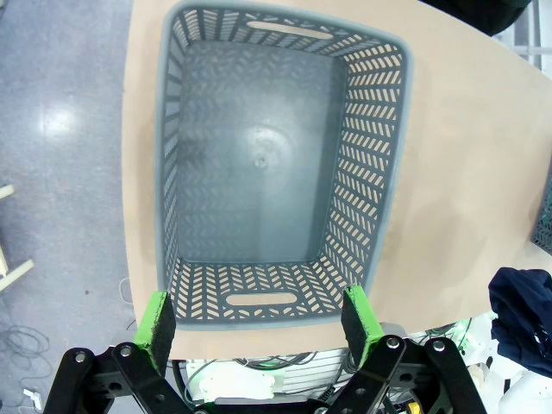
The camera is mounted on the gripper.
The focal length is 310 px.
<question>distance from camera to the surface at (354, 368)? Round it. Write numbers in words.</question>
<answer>Seventy-seven centimetres</answer>
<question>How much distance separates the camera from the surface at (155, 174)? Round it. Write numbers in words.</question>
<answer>Twenty-four centimetres</answer>
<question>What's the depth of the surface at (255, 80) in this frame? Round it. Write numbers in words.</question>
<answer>Thirty-four centimetres</answer>
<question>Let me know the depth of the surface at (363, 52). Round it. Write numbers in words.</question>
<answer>Thirty centimetres</answer>
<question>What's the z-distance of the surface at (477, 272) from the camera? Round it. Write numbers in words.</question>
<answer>Fifty-seven centimetres</answer>
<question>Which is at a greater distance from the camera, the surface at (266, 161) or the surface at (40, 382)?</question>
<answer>The surface at (40, 382)</answer>
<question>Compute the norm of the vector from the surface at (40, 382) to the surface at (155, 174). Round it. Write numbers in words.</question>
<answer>Two hundred seventeen centimetres</answer>
